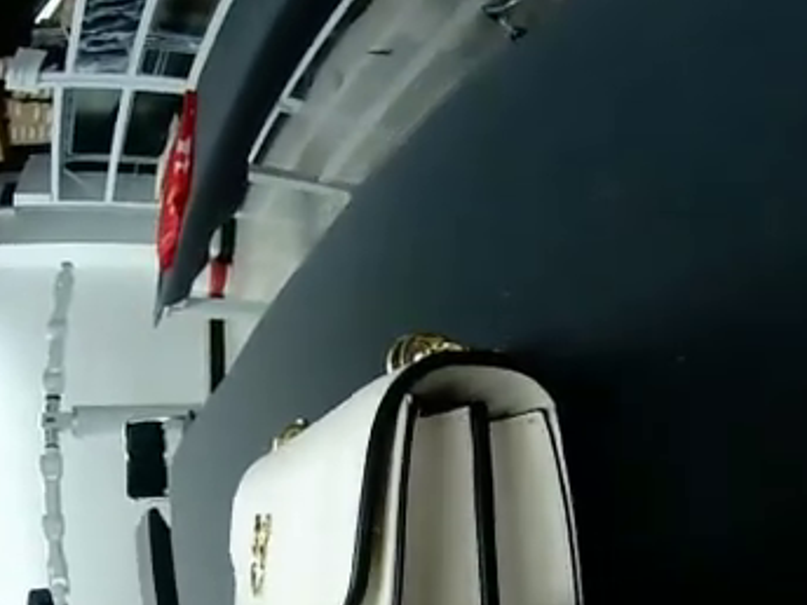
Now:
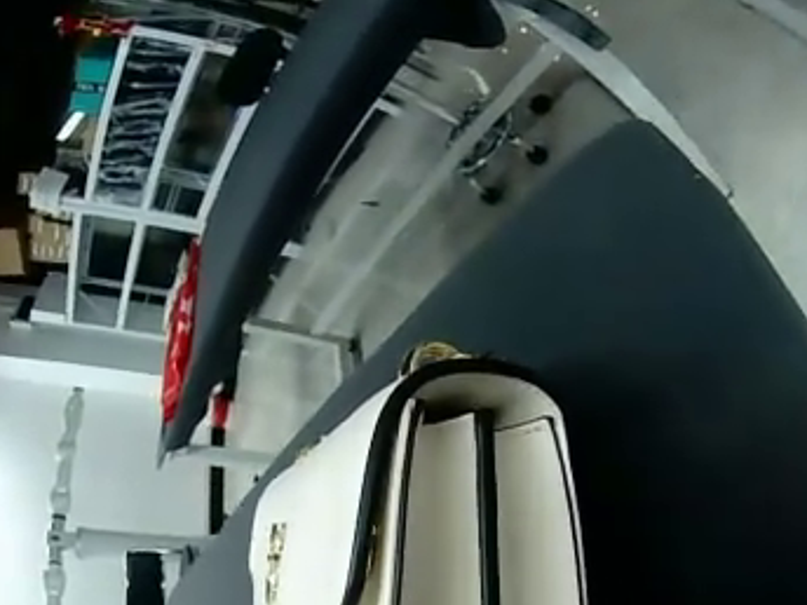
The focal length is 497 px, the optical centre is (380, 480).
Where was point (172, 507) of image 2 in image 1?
[171, 370]
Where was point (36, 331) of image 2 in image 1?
[20, 216]
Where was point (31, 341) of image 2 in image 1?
[15, 226]
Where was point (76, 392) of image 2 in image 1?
[64, 267]
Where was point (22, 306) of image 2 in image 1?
[3, 193]
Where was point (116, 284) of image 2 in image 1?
[102, 158]
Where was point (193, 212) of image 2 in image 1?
[184, 74]
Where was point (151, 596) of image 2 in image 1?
[153, 468]
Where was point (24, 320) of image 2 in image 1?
[7, 206]
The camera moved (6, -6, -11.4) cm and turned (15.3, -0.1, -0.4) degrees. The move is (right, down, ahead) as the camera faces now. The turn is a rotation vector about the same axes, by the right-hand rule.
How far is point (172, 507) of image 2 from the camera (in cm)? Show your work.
In image 1: (171, 370)
Lens distortion: too large to triangulate
Depth ≈ 348.5 cm
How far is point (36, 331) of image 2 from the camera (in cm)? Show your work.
In image 1: (20, 216)
Lens distortion: too large to triangulate
Depth ≈ 319.1 cm
